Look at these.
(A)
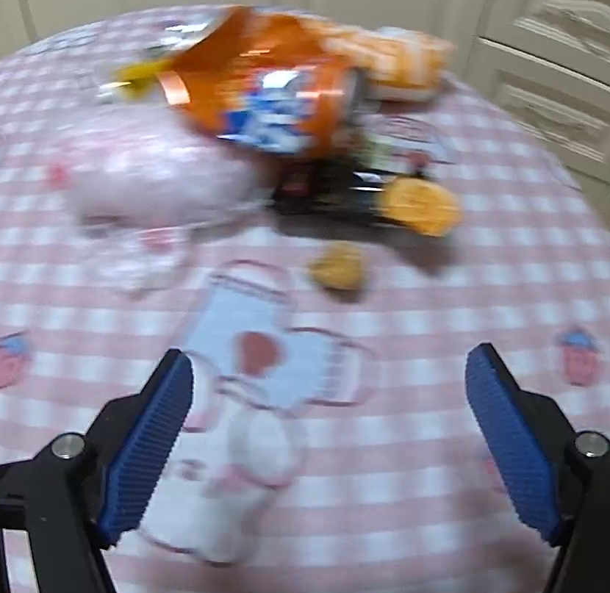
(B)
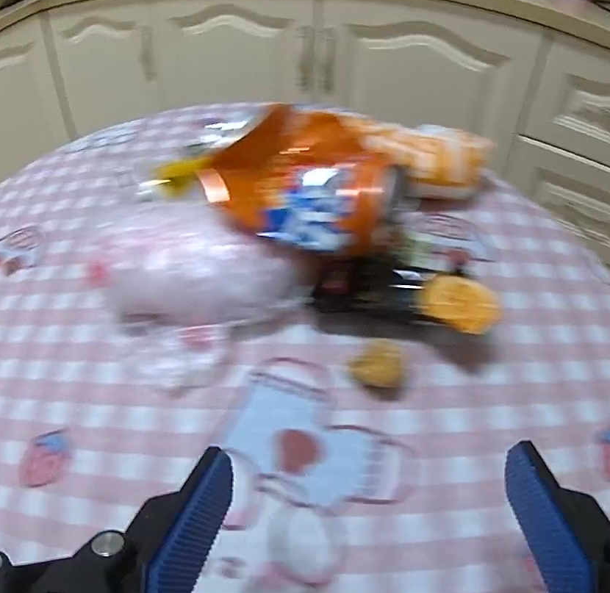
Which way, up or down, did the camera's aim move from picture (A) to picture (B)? up
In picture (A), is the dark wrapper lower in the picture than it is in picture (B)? no
